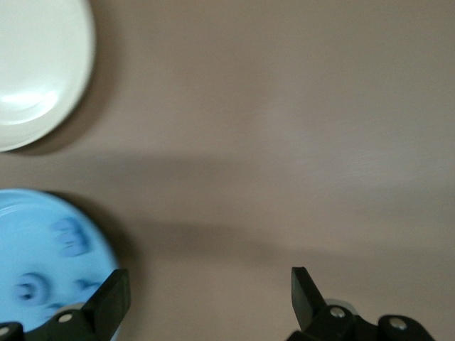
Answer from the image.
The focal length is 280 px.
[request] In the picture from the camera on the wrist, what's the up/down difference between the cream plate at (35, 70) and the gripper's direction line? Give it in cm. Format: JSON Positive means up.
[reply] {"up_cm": 14.7}
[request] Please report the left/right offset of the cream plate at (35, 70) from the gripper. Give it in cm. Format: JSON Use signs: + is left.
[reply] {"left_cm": 17.9}
